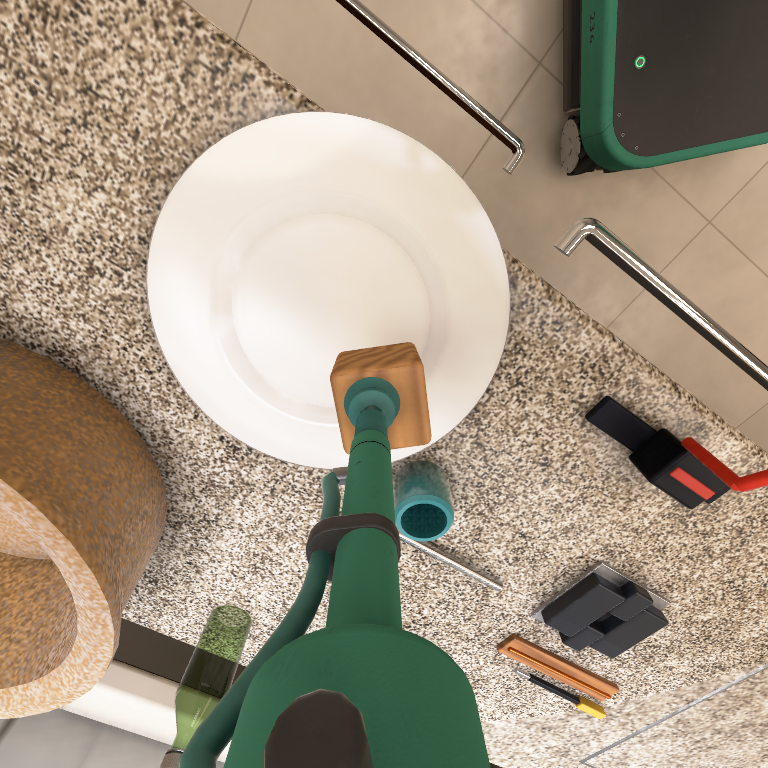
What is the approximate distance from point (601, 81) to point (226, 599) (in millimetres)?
1123

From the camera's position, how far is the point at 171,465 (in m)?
0.424

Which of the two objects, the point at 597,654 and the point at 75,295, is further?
the point at 597,654

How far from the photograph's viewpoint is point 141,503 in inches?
15.16

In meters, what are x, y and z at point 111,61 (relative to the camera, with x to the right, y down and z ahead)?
(-0.188, -0.222, 0.274)

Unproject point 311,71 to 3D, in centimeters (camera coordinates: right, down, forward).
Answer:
(-18.3, -78.7, 100.1)

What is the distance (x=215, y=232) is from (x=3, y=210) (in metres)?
0.176

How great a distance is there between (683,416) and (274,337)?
1.289ft

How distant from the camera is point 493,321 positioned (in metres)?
0.329

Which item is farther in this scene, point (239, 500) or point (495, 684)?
point (495, 684)

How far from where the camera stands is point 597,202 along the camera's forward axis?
1112 mm

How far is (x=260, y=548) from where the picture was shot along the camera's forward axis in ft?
1.557

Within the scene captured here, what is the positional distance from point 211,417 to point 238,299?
0.383 ft

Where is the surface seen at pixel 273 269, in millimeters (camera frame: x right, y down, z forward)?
(-91, -94, 327)

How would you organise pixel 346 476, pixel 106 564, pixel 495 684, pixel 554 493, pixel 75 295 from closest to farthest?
pixel 346 476
pixel 106 564
pixel 75 295
pixel 554 493
pixel 495 684

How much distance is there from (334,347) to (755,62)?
1.043 m

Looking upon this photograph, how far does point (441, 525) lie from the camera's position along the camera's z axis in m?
0.386

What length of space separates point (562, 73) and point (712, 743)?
1.397 metres

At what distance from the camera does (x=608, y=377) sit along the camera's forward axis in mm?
366

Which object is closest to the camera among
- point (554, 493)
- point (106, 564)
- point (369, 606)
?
point (369, 606)

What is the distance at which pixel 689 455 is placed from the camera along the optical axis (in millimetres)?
342

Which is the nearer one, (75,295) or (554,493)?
(75,295)

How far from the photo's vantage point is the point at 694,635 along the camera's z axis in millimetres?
523
